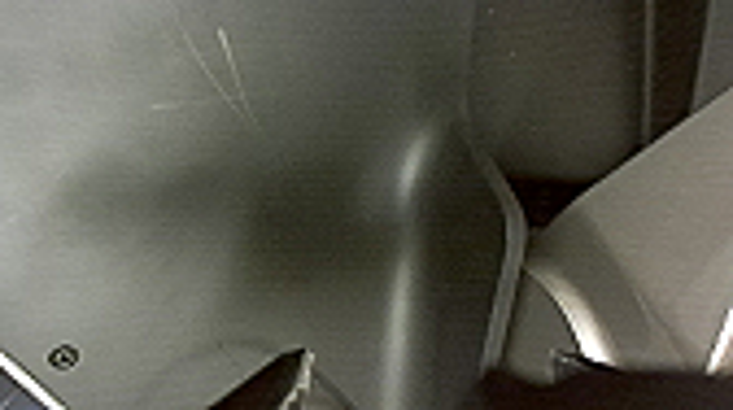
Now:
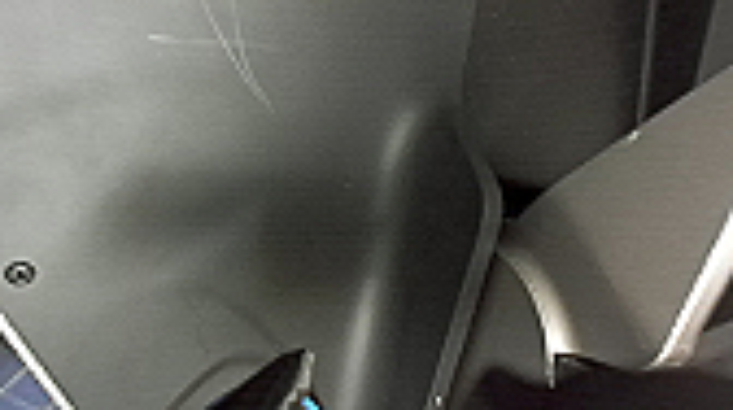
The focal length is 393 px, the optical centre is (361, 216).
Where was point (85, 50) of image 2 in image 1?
[90, 131]
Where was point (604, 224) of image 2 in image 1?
[632, 239]
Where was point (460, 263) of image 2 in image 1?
[488, 284]
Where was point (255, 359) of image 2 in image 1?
hidden
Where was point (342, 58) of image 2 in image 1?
[345, 92]
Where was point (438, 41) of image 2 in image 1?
[439, 57]
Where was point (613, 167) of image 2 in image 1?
[636, 181]
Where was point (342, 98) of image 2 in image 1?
[350, 131]
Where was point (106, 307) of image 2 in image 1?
[151, 374]
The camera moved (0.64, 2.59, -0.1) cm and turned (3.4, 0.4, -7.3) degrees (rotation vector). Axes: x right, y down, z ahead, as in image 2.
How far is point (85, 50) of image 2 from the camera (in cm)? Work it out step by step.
Match in image 1: (90, 131)
Lens distortion: small
Without the rotation = (90, 131) rotated by (-3.4, -0.4, 7.3) degrees = (101, 121)
Shift in y = 121 - 50 = 71 px
Pixels from centre = 121 - 216 = -95 px
Depth = (focal length * move down - pixels from centre * move ahead) / shift = (393 * 2.59 - (-95) * (-0.1)) / 71 = (1017.87 - 9.5) / 71 = 1008.37 / 71 = 14.2 cm
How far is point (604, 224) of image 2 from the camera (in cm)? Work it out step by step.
Match in image 1: (632, 239)
Lens distortion: small
Without the rotation = (632, 239) rotated by (-3.4, -0.4, 7.3) degrees = (623, 297)
Shift in y = 297 - 224 = 73 px
Pixels from centre = 297 - 216 = 81 px
Depth = (focal length * move down - pixels from centre * move ahead) / shift = (393 * 2.59 - 81 * (-0.1)) / 73 = (1017.87 - (-8.1)) / 73 = 1025.97 / 73 = 14.1 cm
